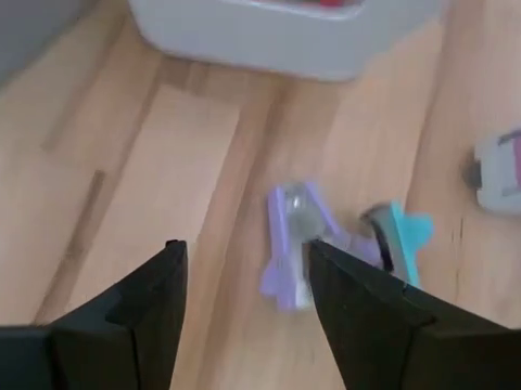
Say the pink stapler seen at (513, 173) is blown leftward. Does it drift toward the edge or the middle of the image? The middle
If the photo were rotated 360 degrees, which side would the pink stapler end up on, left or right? Right
